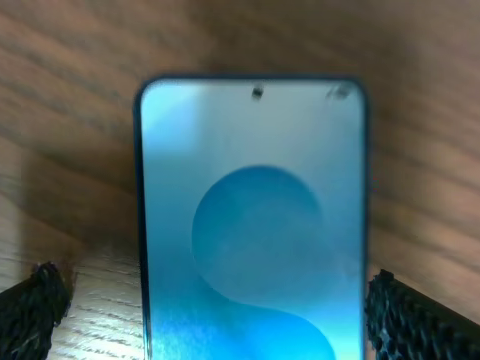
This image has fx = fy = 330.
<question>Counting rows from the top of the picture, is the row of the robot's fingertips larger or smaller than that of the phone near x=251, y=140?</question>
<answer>larger</answer>
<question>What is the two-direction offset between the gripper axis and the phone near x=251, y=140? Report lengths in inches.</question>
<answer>0.5 right / 1.5 up</answer>
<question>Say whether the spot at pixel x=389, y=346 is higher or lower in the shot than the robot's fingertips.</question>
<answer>lower</answer>
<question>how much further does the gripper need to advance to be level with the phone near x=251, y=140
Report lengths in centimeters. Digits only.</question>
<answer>2.5</answer>
